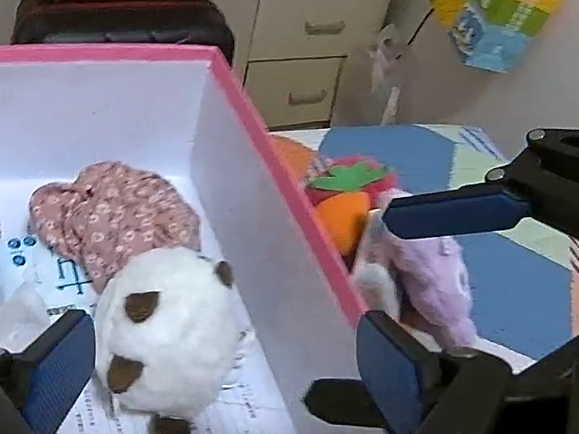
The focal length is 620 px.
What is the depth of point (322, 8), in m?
1.328
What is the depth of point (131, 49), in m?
0.391
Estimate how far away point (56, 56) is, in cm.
37.8
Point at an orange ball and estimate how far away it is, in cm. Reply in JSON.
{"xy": [343, 214], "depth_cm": 41.6}
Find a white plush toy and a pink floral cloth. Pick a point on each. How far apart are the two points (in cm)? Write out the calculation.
White plush toy: pixel (168, 337), depth: about 27.5 cm
Pink floral cloth: pixel (117, 214), depth: about 33.4 cm
Offset in the image plane: about 6.2 cm
Depth offset = 33.4 - 27.5 = 5.9 cm
Straight-line distance = sqrt(offset in the image plane^2 + depth offset^2) = sqrt(6.2^2 + 5.9^2) = 8.6 cm
